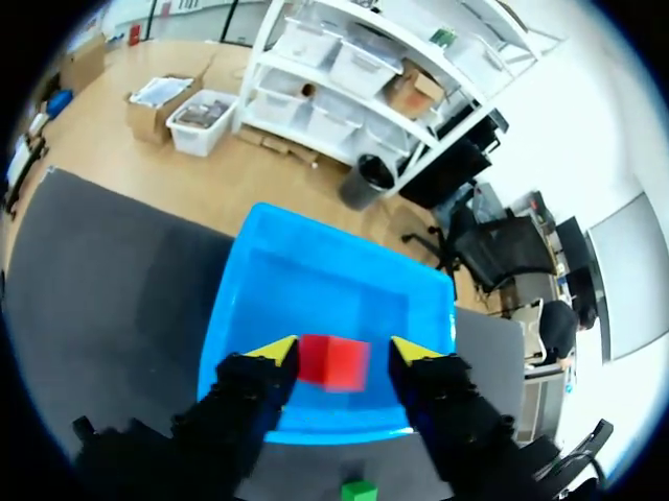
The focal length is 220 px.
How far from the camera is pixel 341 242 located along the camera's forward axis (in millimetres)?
189

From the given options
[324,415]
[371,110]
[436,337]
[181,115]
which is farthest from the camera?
[371,110]

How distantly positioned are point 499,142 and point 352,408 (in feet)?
5.565

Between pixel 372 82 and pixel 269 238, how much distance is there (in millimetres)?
960

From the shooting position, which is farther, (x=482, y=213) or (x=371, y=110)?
(x=482, y=213)

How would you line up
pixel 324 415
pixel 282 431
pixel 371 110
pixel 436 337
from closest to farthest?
pixel 282 431 < pixel 324 415 < pixel 436 337 < pixel 371 110

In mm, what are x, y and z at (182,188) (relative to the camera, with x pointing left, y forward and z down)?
(808, 850, -335)

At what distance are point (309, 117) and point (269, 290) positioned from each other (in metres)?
1.242

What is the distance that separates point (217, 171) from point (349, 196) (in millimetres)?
755

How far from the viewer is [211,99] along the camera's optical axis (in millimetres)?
920

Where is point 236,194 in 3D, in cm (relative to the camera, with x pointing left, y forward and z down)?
(54.2, 99.3, -30.7)

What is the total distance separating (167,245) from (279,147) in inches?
47.56

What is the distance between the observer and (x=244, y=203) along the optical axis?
0.998 m

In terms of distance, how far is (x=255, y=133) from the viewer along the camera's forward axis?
3.624ft

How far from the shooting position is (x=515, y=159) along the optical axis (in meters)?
1.370

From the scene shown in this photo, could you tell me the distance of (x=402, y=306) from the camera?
0.277 metres

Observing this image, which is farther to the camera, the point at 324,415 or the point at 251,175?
the point at 251,175

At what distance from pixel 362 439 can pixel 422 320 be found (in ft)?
0.533

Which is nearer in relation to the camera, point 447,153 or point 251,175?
point 251,175

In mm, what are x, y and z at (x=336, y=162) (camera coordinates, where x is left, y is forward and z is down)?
(54, 1394, -627)

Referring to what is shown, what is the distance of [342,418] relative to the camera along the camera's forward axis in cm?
17.0

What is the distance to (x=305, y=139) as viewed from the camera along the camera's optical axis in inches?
44.45

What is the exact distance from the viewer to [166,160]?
826 mm
